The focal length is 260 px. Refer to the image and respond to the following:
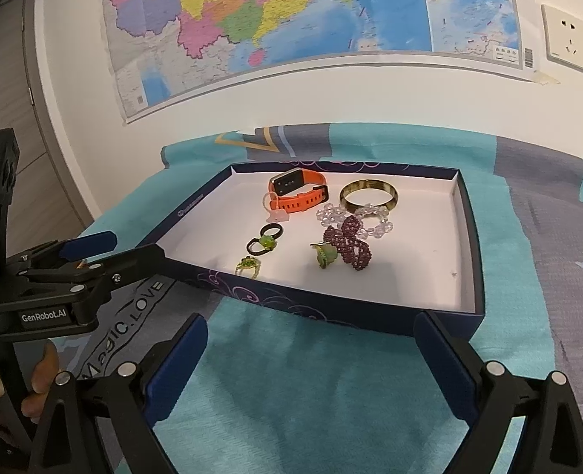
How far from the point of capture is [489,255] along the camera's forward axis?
0.563 feet

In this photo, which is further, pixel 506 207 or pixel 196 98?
pixel 196 98

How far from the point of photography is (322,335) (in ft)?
0.520

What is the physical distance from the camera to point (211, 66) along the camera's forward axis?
0.405 meters

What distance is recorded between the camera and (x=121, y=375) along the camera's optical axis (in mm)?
60

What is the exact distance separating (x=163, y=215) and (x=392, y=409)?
364 millimetres

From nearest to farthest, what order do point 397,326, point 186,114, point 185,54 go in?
point 397,326 → point 185,54 → point 186,114

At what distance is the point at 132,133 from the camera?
2.073 ft

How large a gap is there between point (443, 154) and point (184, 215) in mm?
351

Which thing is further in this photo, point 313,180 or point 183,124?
point 183,124

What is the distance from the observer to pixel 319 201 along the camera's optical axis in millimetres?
277

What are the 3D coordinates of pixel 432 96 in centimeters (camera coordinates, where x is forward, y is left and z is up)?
(28.7, -19.2, 19.9)

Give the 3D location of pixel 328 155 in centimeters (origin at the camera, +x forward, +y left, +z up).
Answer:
(40.1, -5.7, 13.0)

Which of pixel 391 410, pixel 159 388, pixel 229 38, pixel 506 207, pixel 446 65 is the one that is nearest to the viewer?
pixel 159 388

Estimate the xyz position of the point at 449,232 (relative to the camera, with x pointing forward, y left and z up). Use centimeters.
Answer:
(20.2, -14.0, 0.5)

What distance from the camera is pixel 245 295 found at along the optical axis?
18.6cm

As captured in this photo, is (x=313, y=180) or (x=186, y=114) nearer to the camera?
(x=313, y=180)

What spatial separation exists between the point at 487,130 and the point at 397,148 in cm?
14.4

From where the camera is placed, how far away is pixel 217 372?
0.151m

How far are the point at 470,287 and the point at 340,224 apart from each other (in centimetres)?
12.7

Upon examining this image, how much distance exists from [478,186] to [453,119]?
4.46 inches

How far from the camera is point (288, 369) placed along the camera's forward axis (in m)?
0.144

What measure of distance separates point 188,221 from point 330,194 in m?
0.168
